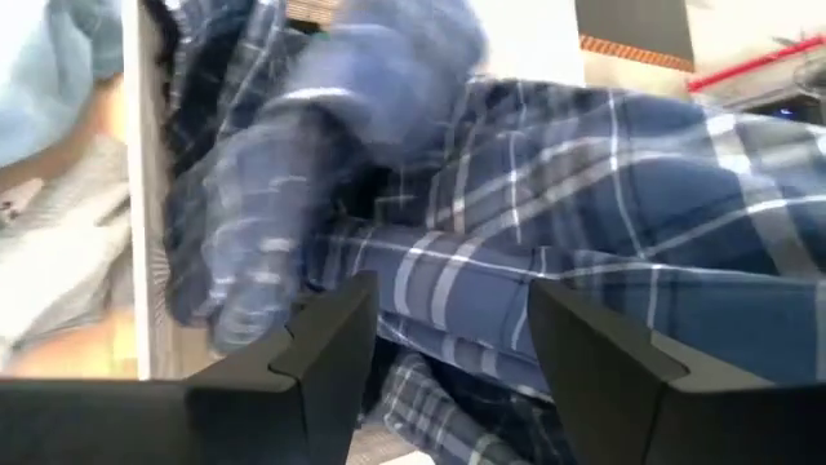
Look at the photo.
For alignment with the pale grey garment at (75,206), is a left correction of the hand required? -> Yes
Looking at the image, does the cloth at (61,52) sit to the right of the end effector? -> No
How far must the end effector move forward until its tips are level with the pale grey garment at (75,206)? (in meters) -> 0.202
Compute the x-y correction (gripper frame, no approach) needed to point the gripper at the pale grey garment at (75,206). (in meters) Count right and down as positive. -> -0.262, 0.034
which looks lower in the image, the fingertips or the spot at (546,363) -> The spot at (546,363)
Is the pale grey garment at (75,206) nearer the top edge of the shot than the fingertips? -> Yes
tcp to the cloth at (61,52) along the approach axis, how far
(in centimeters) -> 20.2
